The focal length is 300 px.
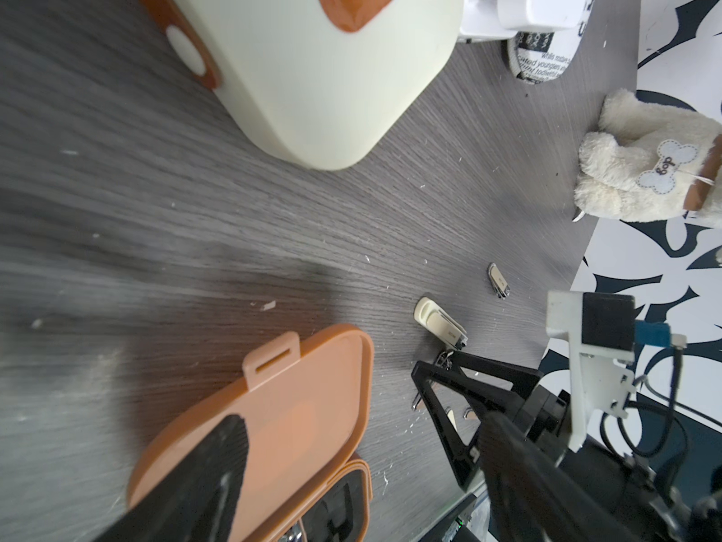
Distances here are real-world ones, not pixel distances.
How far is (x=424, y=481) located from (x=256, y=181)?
0.380 meters

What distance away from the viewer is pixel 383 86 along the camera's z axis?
0.108 m

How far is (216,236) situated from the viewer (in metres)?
0.112

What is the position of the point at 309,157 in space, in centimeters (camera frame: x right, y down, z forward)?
(-1.7, -3.5, 9.6)

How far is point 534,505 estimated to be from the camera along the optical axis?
71 millimetres

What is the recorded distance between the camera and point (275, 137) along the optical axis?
8.8 cm

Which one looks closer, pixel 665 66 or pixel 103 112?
pixel 103 112

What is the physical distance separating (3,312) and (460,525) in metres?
0.592

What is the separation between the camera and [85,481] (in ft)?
0.351

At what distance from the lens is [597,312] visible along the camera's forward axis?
0.184 m

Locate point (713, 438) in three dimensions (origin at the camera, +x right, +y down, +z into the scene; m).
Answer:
(0.606, 0.270, 0.538)

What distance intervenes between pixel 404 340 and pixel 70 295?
191 mm

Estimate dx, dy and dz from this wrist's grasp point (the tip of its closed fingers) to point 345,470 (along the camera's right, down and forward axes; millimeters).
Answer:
(-8, 67, 93)

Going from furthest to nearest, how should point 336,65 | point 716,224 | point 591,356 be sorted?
point 716,224 → point 591,356 → point 336,65

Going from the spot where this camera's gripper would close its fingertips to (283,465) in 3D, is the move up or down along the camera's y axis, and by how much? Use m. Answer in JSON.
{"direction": "down", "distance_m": 0.040}

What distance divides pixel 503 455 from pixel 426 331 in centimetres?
16.8

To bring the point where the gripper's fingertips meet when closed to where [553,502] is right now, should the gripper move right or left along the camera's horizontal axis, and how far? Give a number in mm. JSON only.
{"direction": "right", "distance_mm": 41}

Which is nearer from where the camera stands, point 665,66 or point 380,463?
point 380,463

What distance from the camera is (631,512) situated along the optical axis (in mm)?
170

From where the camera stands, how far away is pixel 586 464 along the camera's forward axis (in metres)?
0.186

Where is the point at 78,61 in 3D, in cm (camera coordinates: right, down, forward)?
(-7.2, -5.0, 7.4)

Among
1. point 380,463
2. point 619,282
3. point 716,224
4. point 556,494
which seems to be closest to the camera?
point 556,494

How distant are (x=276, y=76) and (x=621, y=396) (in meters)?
0.245

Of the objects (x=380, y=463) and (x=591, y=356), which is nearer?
(x=591, y=356)

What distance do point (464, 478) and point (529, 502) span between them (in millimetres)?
153

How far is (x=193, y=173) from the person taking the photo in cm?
10.0

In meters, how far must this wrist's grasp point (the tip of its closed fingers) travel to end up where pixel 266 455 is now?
0.061
